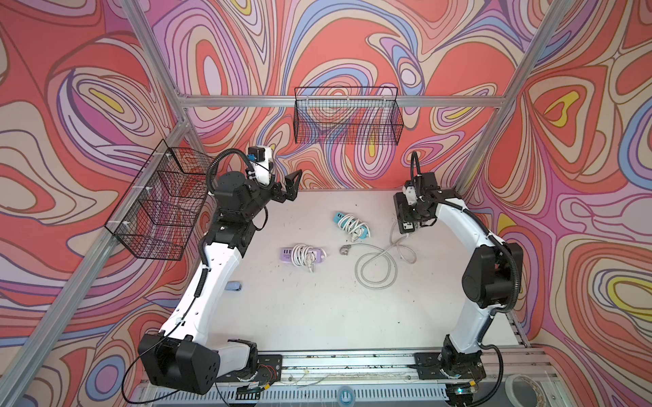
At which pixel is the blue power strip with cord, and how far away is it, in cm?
(358, 230), 99.7 cm
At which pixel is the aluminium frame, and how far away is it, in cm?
(501, 101), 91.0 cm
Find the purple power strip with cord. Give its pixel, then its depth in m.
(302, 255), 0.920 m
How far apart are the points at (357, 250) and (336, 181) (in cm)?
39.1
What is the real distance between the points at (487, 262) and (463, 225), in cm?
10.8
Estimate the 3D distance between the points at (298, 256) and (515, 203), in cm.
79.9
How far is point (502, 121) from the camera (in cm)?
95.6
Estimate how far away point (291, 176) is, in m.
0.616
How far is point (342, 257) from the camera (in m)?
0.988
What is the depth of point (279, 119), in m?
0.985
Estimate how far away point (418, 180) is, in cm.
76.4
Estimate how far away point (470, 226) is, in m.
0.566
